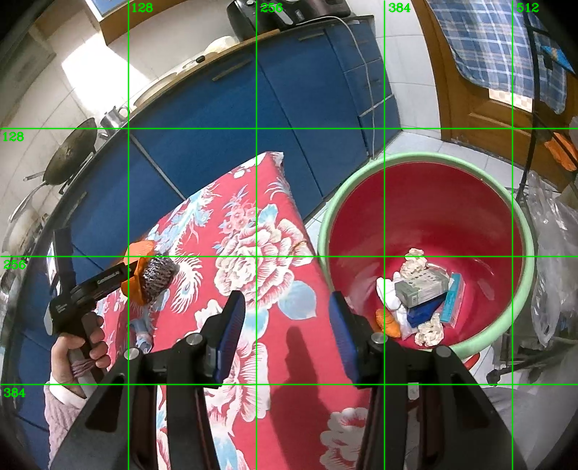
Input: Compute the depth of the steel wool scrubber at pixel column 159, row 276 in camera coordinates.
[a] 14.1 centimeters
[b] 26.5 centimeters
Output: b
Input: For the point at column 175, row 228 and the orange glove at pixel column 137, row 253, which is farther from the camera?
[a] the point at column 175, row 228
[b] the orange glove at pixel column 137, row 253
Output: a
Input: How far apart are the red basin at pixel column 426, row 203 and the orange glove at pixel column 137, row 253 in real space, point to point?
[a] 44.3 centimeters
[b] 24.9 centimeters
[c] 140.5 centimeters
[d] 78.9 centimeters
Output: a
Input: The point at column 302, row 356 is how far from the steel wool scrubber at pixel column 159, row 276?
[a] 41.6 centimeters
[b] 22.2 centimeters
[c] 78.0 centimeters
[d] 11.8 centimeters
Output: b
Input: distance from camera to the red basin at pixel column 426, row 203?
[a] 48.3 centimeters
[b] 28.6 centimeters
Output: b
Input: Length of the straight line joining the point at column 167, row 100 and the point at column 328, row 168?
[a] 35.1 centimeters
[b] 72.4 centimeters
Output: b
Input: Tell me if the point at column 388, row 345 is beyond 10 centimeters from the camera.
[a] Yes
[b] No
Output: b
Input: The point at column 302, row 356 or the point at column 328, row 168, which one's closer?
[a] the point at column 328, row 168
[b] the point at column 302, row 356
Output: b
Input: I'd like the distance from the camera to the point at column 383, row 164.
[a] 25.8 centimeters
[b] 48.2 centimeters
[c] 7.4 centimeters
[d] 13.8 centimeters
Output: a
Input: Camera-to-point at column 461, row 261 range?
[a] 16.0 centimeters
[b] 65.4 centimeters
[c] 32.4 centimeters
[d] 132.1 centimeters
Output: c
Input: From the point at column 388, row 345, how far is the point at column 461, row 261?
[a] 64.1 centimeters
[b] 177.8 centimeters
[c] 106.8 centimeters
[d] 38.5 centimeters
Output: d
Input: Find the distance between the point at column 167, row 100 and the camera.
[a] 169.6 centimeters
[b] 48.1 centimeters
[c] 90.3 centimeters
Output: b
